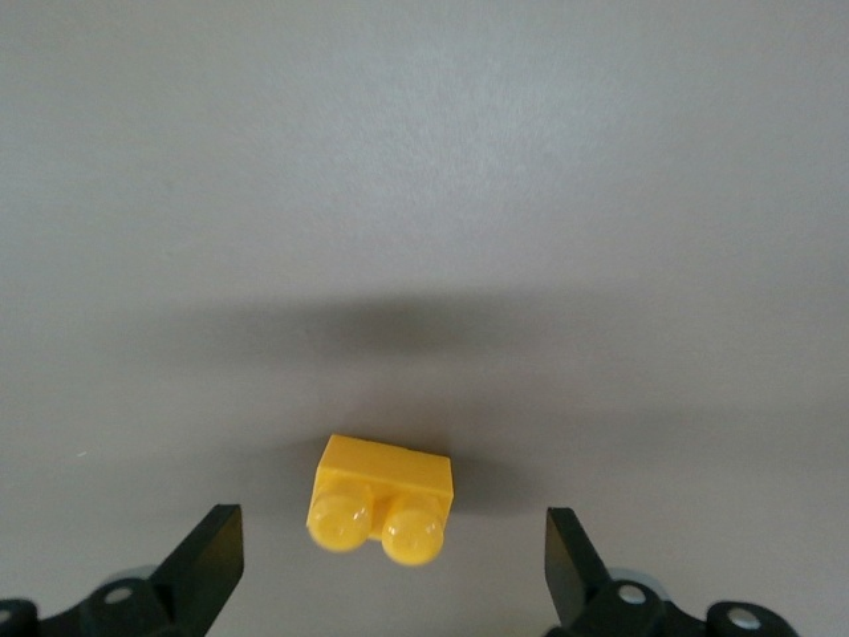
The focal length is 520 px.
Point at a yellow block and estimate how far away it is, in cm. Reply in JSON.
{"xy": [381, 491], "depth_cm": 22.6}
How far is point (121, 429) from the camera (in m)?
0.258
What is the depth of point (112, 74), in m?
0.227
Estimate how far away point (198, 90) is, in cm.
23.0
